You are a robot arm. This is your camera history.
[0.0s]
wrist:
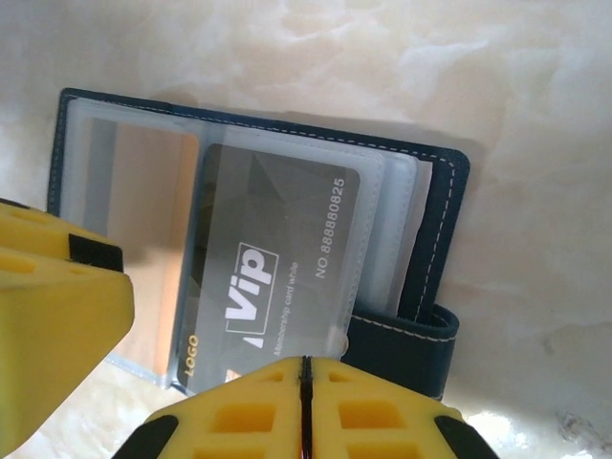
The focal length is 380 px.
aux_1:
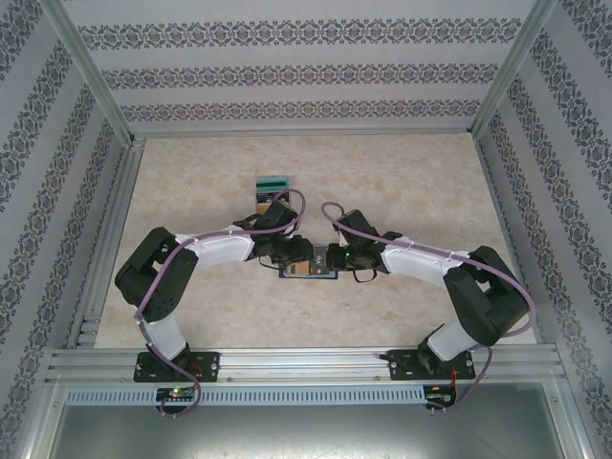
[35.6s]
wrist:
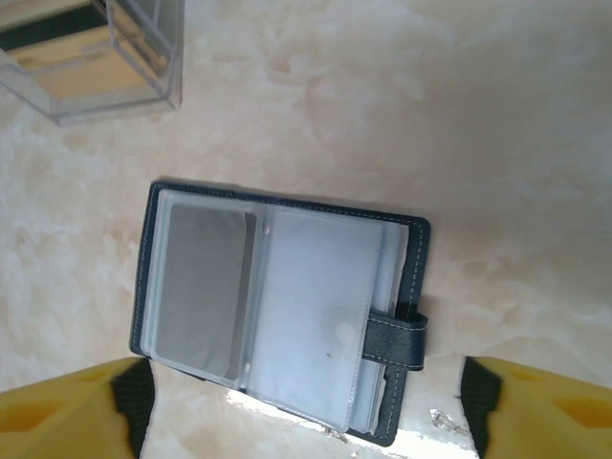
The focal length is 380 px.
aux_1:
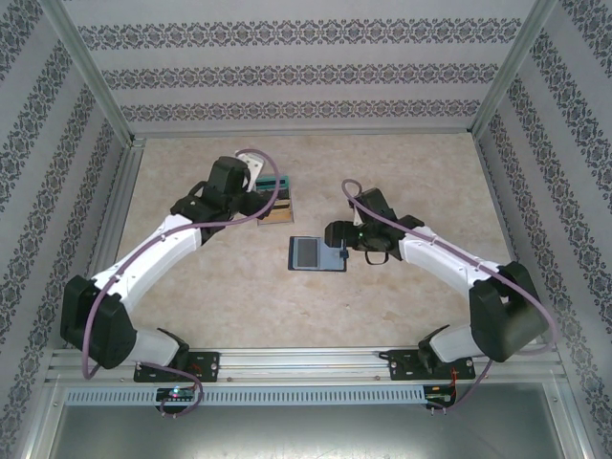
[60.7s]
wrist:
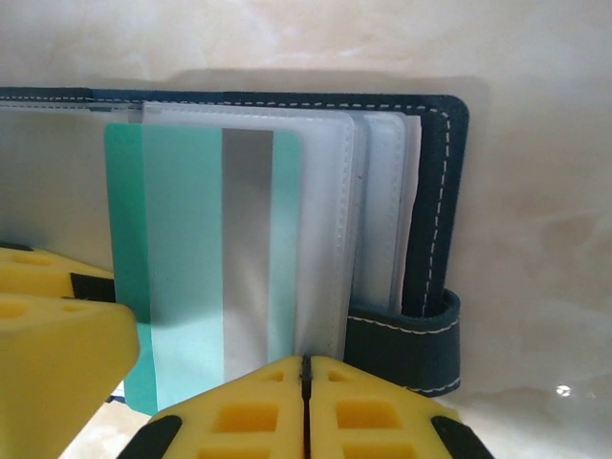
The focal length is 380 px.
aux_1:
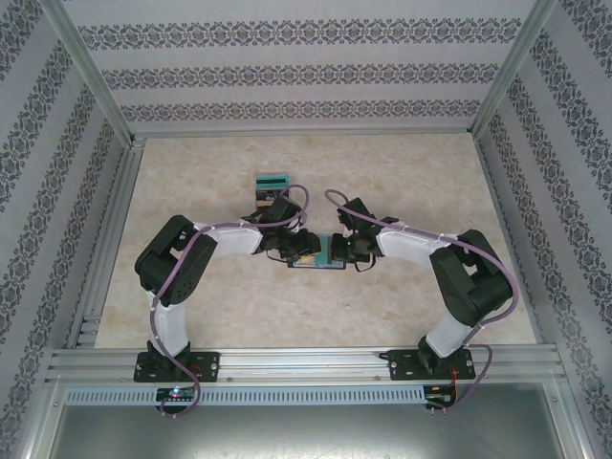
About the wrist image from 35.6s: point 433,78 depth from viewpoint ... 16.7cm
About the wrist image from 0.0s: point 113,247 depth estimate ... 12.0cm
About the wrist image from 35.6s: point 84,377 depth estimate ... 7.9cm
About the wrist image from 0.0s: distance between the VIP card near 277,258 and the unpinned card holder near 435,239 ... 4.5cm
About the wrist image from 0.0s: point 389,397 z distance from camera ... 7.0cm
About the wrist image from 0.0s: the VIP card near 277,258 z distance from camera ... 11.2cm
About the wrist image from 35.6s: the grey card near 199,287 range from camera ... 19.9cm
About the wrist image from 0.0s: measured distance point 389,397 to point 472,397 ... 4.8cm
